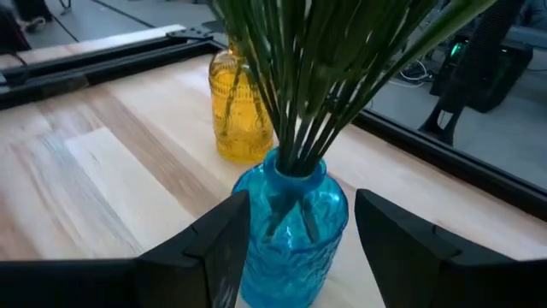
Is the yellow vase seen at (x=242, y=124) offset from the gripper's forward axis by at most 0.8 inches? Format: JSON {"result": false}
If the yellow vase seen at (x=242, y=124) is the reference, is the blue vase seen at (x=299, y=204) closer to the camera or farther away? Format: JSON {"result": "closer"}
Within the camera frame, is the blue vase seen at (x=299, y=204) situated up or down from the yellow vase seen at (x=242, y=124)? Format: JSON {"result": "down"}
